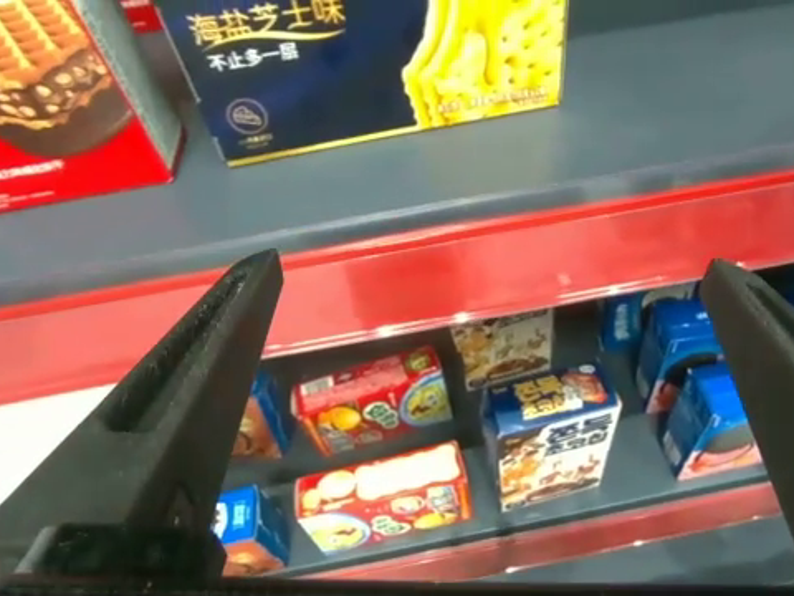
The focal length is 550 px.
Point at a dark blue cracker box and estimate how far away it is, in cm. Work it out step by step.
Location: (366, 67)
Edges: (189, 83), (561, 83)
Size in the image = 561 - 189 = 372 px
Actual size: about 16.3 cm
Depth = focal length * actual size / size in the image = 550 * 16.3 / 372 = 24.1 cm
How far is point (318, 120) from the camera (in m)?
0.243
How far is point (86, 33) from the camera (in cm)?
20.0
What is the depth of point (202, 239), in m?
0.224
